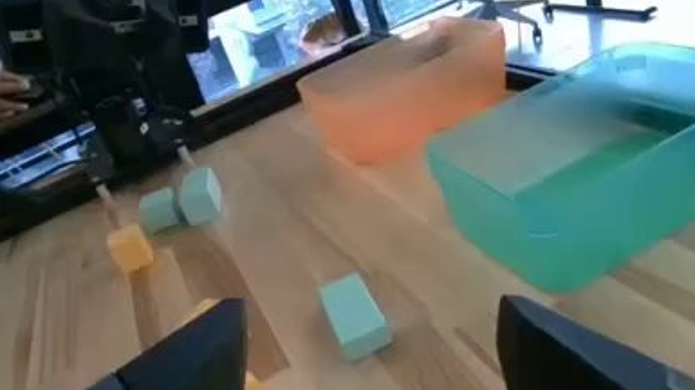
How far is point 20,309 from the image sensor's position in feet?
1.702

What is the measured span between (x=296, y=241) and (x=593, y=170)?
0.754 feet

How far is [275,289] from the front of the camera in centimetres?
42.7

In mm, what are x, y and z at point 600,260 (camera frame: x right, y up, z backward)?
(140, -37, -330)

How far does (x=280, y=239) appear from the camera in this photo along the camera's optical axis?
48.8 centimetres

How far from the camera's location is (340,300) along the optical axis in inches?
14.50

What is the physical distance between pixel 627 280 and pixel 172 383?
1.033 feet

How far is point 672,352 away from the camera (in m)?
0.282

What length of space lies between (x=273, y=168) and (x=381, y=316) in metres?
0.309

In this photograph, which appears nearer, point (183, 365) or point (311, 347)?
point (183, 365)

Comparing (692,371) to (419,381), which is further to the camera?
(419,381)

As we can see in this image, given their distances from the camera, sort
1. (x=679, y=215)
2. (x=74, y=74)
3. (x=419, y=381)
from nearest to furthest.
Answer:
(x=419, y=381) < (x=679, y=215) < (x=74, y=74)

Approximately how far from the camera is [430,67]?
534 millimetres

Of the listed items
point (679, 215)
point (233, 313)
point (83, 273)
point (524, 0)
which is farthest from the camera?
point (524, 0)

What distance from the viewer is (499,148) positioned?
0.426m

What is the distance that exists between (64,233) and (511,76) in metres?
0.511

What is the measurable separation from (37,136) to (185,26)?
591 millimetres

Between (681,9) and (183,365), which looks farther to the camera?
(681,9)

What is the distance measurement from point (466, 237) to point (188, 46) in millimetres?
340

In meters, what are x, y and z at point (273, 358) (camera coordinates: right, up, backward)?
(-0.047, -0.103, -0.363)

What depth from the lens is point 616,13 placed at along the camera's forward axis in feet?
10.431

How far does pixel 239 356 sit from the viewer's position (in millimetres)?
94

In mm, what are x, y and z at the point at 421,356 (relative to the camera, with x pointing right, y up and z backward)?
(41, -91, -329)
